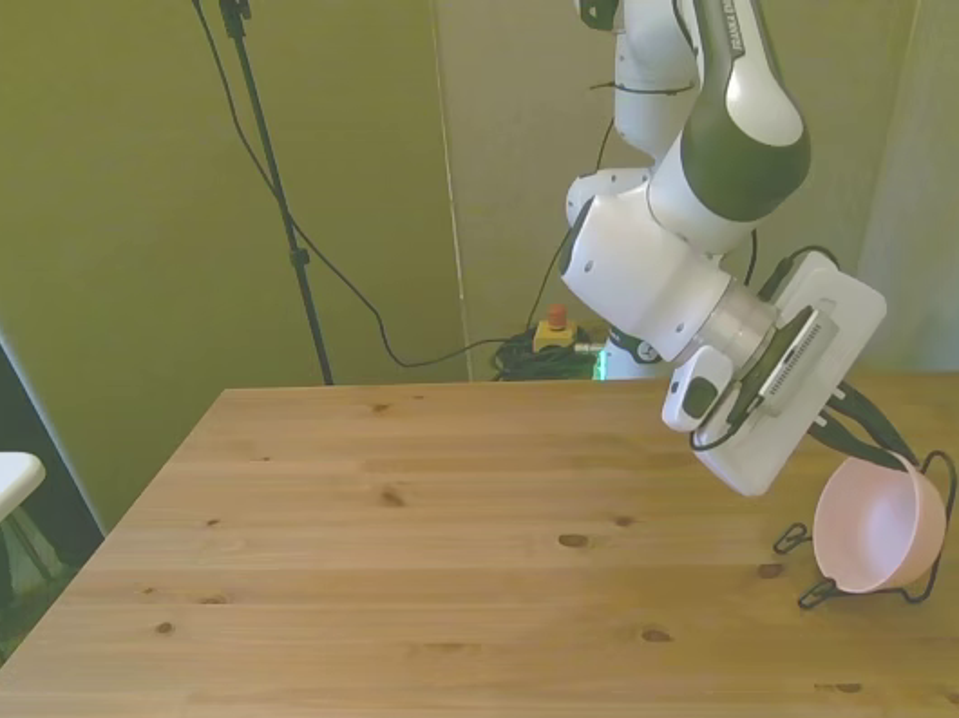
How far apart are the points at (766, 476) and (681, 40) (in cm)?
39.1
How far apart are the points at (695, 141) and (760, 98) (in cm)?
5.5
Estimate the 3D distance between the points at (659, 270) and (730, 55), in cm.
17.2
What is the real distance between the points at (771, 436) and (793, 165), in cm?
20.8
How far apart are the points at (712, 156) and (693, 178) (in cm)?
2.4
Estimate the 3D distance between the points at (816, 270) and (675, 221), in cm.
12.1
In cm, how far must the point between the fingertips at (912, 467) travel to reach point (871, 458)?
4.2
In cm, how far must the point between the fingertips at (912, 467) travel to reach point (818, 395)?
10.8
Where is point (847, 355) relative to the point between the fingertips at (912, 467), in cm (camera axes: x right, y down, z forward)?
-6.4, -9.2, -2.1
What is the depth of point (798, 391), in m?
0.58
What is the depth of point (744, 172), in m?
0.52
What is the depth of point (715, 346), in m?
0.56
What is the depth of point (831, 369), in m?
0.58
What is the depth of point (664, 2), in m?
0.64
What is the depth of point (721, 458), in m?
0.58
